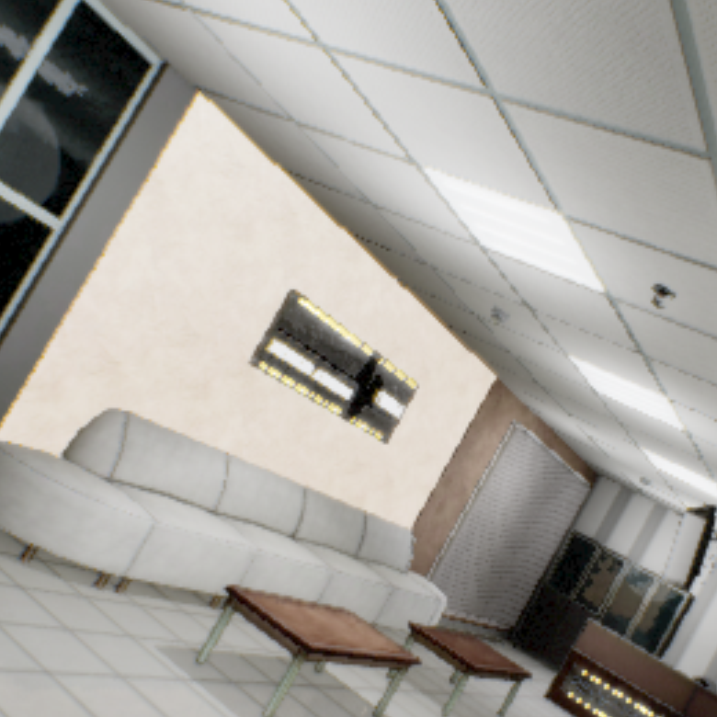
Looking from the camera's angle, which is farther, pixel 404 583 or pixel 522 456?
pixel 522 456

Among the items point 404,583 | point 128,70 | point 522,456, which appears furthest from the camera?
point 522,456

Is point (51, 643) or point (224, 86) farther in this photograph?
point (224, 86)

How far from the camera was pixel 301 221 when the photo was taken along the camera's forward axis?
7.56 m

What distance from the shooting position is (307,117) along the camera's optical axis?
549 centimetres

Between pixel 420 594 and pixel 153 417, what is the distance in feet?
13.4

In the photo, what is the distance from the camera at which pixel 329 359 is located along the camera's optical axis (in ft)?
27.5

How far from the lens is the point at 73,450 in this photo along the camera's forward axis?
258 inches

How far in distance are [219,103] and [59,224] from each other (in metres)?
1.34

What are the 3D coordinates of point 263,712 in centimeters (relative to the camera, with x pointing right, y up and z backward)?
(-57, -219, -533)

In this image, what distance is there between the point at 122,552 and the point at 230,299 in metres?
2.20

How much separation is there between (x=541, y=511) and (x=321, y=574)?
6.31 m

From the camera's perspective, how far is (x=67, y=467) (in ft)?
20.2

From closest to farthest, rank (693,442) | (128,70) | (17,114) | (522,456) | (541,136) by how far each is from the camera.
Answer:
(541,136) → (17,114) → (128,70) → (693,442) → (522,456)

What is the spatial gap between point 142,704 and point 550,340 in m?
4.36

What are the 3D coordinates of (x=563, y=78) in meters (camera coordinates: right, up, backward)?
(0.77, 1.01, -3.28)

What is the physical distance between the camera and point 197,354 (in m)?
7.24

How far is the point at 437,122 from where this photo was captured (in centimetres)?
438

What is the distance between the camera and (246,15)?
179 inches

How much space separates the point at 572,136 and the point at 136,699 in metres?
3.56

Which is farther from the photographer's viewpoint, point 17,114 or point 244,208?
point 244,208

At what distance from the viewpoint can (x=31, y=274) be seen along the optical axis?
6.03 meters

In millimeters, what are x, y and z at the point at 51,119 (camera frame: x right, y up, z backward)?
(-1825, 1414, -5803)
